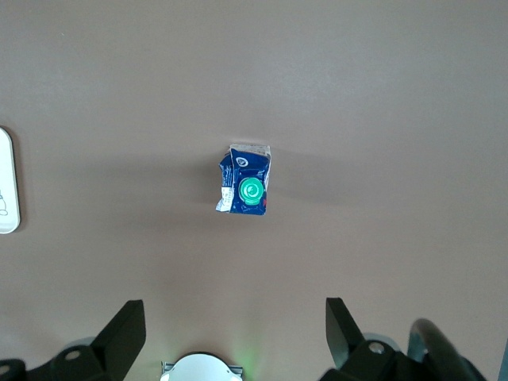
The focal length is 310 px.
[request] Please say distance from gripper finger tip until the milk near (x=246, y=189). Answer in mm. Roughly is fine.
[reply] 239 mm
